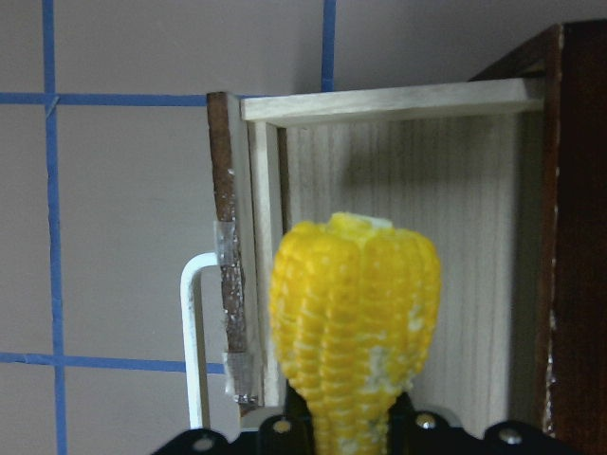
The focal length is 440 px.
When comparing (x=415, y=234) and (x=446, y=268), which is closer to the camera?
(x=415, y=234)

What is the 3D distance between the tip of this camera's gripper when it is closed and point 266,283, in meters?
0.074

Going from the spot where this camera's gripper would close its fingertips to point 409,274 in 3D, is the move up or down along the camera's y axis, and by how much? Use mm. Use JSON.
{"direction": "up", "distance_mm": 46}

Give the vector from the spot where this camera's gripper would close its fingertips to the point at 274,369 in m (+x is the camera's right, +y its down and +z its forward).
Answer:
(-0.030, 0.020, 0.084)

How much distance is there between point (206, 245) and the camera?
15.00 inches

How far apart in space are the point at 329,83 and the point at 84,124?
20.9 centimetres

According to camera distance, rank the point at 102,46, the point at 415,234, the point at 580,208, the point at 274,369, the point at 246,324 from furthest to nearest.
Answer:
1. the point at 102,46
2. the point at 274,369
3. the point at 246,324
4. the point at 580,208
5. the point at 415,234

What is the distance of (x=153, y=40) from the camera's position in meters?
0.361

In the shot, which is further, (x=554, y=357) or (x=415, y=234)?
(x=554, y=357)

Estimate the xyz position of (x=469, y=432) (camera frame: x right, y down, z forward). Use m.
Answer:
(0.040, 0.049, 0.107)

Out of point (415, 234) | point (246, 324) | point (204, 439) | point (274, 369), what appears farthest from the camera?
point (274, 369)

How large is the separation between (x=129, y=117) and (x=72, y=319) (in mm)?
187

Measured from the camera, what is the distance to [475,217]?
0.247 metres

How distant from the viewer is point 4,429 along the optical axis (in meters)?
0.410

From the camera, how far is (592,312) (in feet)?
0.524

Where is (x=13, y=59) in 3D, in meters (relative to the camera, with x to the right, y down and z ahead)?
(-0.245, -0.143, 0.366)

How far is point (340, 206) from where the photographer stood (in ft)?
0.801

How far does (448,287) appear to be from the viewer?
25.2 centimetres

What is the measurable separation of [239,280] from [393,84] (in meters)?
0.231

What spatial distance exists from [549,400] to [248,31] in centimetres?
32.7

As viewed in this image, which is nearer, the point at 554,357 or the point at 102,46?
the point at 554,357

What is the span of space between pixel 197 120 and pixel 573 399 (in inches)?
12.57

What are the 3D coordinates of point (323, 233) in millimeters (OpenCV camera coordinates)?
(5, 1, 125)

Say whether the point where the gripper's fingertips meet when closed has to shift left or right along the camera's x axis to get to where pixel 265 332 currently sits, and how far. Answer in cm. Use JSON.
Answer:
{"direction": "left", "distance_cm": 3.3}

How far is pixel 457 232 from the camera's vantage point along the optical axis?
0.249m

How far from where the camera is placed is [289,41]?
358mm

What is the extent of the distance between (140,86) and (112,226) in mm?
121
